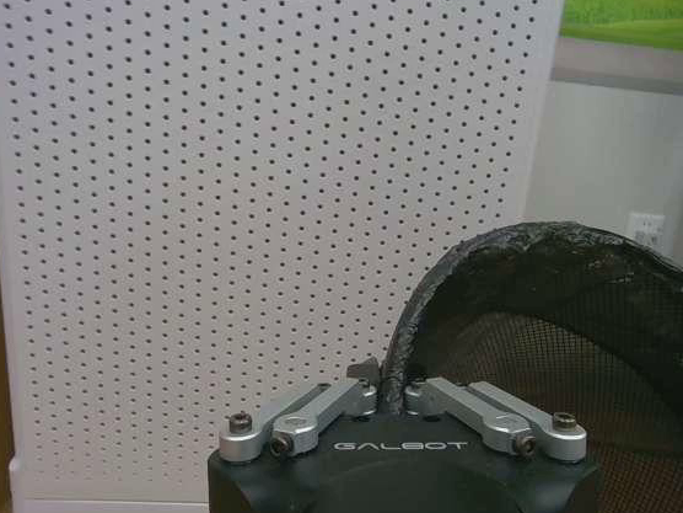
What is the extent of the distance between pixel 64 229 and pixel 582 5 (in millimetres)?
1017

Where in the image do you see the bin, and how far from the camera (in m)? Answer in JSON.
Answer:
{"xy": [580, 316], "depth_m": 0.275}

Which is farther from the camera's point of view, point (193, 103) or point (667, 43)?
point (667, 43)

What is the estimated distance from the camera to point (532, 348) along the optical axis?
0.284 m

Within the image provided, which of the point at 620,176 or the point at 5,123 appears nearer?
the point at 5,123

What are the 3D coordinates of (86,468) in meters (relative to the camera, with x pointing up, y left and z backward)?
(-0.241, 0.291, -0.560)

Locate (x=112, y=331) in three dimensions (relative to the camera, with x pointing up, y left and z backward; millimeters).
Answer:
(-79, 242, -520)

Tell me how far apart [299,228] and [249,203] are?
0.055 metres

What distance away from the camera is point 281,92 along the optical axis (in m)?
0.470

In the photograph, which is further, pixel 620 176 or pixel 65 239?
pixel 620 176

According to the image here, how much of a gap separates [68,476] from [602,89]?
3.749 ft

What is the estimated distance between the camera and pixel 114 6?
44.5cm

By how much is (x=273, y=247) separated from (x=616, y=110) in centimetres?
88.3

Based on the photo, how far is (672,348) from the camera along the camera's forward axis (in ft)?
0.863

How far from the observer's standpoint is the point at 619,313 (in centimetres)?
26.7

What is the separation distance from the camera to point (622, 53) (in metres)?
0.985

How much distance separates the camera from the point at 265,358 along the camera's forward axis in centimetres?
54.0

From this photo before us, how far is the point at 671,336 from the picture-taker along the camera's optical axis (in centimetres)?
26.1
